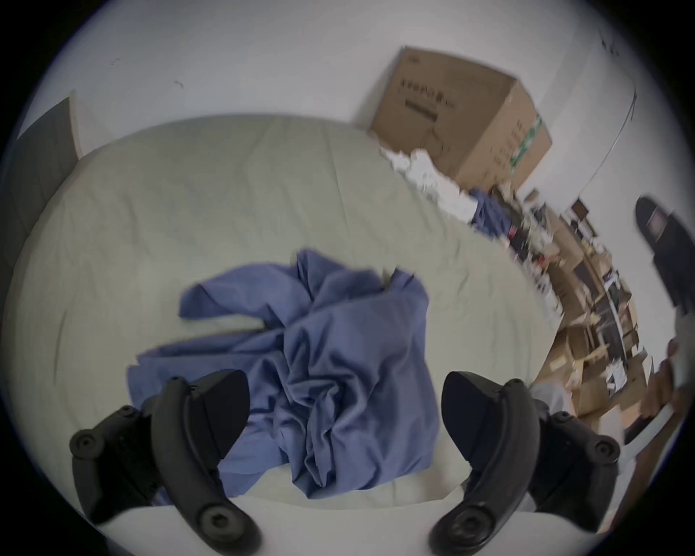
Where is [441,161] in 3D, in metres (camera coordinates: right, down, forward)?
(0.326, -0.410, 0.594)

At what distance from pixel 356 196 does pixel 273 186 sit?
6.73 inches

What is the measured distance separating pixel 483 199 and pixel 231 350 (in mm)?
751

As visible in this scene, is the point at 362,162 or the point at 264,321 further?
the point at 362,162

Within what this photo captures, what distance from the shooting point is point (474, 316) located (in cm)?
33.3

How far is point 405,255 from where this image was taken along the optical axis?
1.165ft

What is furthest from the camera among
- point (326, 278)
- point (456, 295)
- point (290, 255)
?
point (456, 295)

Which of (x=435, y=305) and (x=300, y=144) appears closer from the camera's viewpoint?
(x=435, y=305)

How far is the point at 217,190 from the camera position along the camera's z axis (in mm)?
302

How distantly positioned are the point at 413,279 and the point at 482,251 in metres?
0.36

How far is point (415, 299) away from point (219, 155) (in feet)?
1.70

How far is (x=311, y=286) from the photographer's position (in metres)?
0.24

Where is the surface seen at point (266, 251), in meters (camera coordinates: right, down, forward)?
(-0.110, -0.038, 0.267)

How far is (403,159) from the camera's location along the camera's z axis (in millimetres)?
629

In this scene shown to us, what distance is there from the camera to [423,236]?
1.352ft

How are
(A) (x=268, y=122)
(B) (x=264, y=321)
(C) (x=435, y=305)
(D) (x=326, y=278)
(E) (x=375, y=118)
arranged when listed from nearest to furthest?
(B) (x=264, y=321)
(D) (x=326, y=278)
(C) (x=435, y=305)
(A) (x=268, y=122)
(E) (x=375, y=118)

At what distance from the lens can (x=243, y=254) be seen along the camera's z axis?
0.828 ft

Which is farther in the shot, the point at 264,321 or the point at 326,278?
the point at 326,278

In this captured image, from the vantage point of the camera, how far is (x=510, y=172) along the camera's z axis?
59.0 centimetres

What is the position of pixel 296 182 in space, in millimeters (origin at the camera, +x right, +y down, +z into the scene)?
(-102, -193, 377)

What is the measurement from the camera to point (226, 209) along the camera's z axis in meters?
0.28

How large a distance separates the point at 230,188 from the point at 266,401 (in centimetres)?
35.0

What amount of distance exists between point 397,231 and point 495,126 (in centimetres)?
50.1
